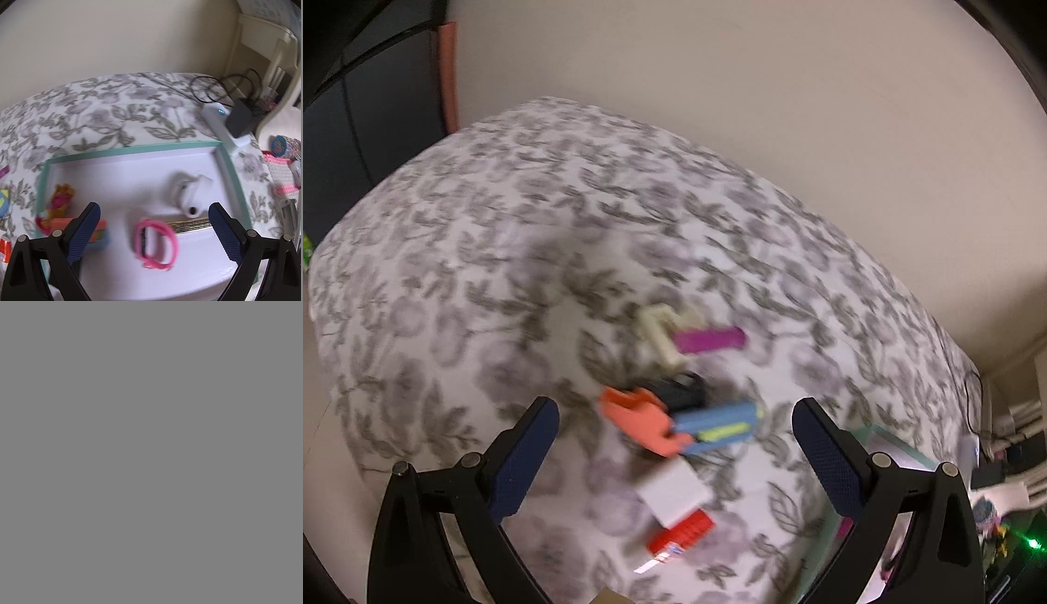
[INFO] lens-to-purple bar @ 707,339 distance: 237 millimeters
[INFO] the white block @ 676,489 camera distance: 175 millimeters
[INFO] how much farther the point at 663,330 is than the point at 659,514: 67 millimeters
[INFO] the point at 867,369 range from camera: 288 millimeters
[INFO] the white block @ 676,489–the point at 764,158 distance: 508 millimeters
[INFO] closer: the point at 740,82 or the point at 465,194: the point at 465,194
